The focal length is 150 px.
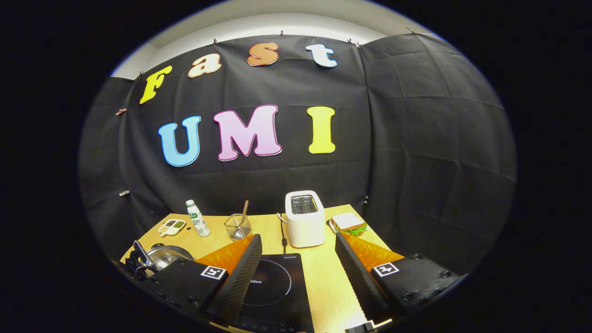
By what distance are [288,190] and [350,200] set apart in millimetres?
462

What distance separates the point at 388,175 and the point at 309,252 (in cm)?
72.5

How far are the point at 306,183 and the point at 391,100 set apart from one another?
0.836 meters

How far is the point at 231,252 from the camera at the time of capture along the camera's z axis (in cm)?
9.5

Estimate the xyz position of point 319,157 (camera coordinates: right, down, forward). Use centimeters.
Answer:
(14.1, -8.7, 90.1)

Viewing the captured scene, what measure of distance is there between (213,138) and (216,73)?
511mm

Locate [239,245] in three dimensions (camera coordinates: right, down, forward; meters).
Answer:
(-0.051, 0.076, 0.109)

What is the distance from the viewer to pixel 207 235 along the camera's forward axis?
0.551m

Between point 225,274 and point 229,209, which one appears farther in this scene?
point 229,209

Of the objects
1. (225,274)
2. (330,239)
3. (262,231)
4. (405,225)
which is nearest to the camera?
(225,274)

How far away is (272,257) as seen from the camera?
38.0cm

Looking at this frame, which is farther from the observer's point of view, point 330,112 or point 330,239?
point 330,112

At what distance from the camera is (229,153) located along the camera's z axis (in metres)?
0.807

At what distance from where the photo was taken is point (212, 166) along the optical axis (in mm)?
800

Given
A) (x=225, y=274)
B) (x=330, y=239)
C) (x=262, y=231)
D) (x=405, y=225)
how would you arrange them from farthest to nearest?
(x=405, y=225), (x=262, y=231), (x=330, y=239), (x=225, y=274)

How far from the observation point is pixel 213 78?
2.150 ft

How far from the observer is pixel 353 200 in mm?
1011

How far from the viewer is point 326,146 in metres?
0.891

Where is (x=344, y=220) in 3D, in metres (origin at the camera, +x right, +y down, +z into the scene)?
(0.190, 0.227, 0.536)

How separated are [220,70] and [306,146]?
0.832 m

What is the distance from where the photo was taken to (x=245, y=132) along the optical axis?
2.613ft

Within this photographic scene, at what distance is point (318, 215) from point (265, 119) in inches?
26.06

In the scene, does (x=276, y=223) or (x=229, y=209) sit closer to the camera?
(x=276, y=223)
